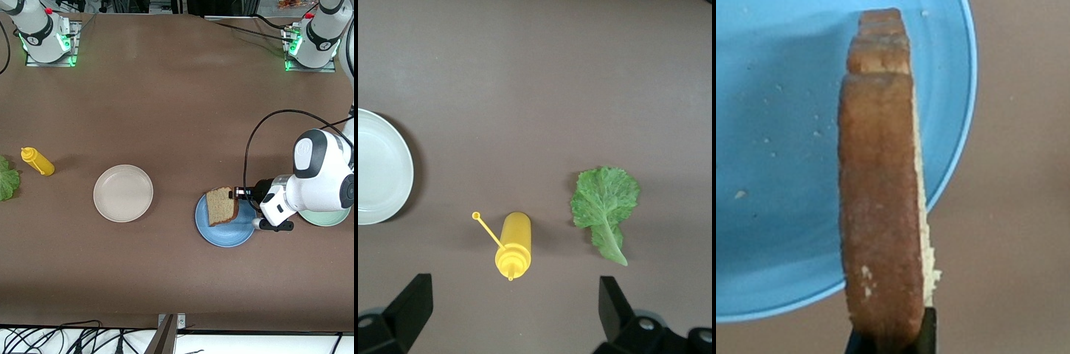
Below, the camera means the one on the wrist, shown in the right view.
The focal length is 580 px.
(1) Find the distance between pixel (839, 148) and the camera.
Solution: 13.4 centimetres.
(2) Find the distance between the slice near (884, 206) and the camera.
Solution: 12.7 centimetres.
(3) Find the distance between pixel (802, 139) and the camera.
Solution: 26.8 centimetres.
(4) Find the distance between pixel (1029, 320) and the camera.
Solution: 41.4 centimetres.
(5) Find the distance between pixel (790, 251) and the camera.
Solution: 28.4 centimetres.
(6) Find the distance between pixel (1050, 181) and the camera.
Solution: 37.5 centimetres.
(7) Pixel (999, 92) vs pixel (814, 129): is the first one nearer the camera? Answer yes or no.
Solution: No.
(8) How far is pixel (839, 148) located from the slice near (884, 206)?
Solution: 1.8 centimetres.
